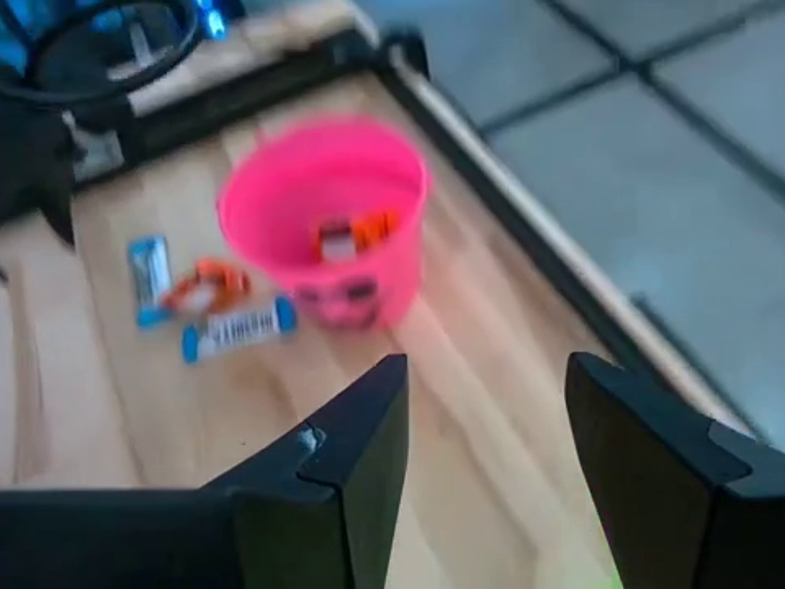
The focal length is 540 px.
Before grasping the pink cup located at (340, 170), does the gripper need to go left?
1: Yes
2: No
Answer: 1
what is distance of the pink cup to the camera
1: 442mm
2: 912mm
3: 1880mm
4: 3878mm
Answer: 1
